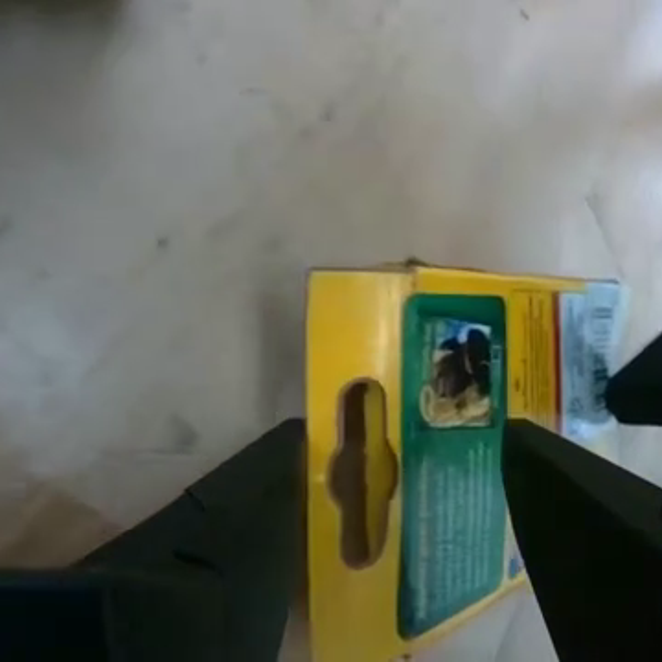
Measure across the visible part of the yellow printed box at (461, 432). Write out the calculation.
Real size ≈ 7.0 cm
Edge pixels: (458, 625), (465, 270)
Size in the image = sqrt((465 - 458)^2 + (625 - 270)^2) = 355 px
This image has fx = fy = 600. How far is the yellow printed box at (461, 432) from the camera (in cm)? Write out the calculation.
Distance = focal length * real size / size in the image = 600 * 7.0 / 355 = 11.8 cm
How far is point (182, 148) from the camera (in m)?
0.092
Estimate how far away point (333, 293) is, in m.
0.100
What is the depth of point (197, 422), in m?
0.095
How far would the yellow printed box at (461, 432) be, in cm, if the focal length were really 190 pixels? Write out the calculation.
Distance = focal length * real size / size in the image = 190 * 7.0 / 355 = 3.7 cm
